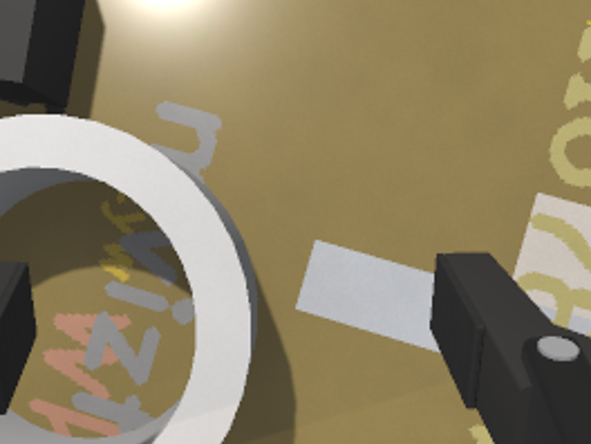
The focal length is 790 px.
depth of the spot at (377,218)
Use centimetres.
~23 cm
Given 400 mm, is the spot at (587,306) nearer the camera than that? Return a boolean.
True
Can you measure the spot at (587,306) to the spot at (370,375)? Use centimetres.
~6 cm
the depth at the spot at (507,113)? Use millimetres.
~230 mm
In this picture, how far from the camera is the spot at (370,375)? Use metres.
~0.23 m
